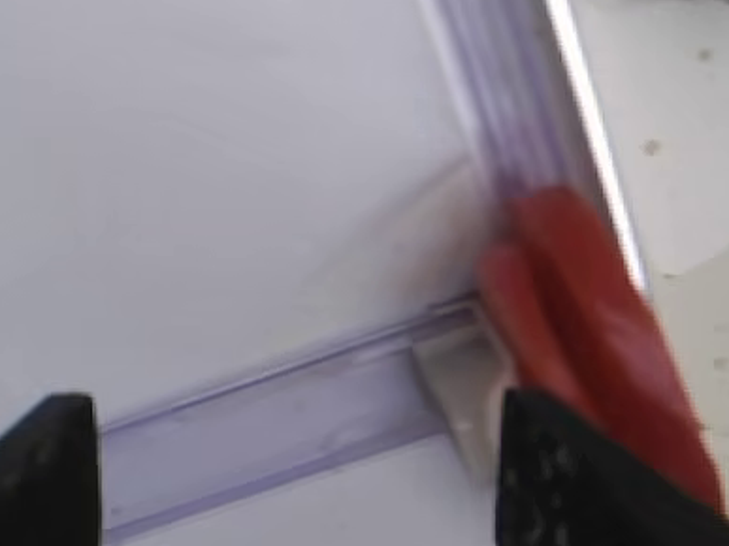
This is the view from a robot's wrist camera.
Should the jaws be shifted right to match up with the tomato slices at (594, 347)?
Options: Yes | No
Yes
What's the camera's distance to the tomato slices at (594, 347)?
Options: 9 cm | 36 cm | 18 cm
18 cm
